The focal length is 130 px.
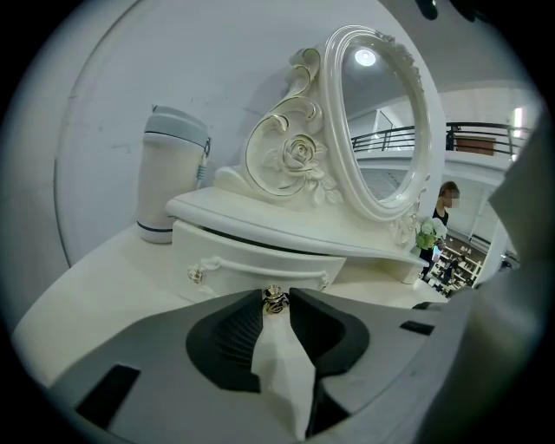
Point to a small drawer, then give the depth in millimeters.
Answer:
[252,257], 102 millimeters

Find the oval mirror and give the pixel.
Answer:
[381, 120]

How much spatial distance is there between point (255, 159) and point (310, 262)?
170 millimetres

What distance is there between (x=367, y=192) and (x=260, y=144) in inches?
9.78

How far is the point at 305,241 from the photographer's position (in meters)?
0.105

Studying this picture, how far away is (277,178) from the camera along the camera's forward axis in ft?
0.711

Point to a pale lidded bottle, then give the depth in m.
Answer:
(171, 178), 0.133 m

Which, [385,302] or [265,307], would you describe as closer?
[265,307]

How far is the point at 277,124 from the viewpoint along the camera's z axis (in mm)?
183

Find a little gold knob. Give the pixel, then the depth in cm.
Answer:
[274, 300], 10.0 cm

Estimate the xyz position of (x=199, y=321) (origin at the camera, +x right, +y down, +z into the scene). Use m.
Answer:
(-0.040, 0.051, 0.051)

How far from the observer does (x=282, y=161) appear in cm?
20.0

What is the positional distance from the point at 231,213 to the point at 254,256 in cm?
3.8

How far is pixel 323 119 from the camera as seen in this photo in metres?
0.193

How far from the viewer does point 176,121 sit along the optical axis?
10.3 centimetres

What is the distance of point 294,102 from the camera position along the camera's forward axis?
0.176 metres

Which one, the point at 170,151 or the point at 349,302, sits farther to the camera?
the point at 170,151

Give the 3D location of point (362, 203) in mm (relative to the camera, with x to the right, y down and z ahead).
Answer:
(195, -41, 269)

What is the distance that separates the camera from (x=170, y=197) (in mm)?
140

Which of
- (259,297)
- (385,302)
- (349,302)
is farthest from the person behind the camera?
(385,302)
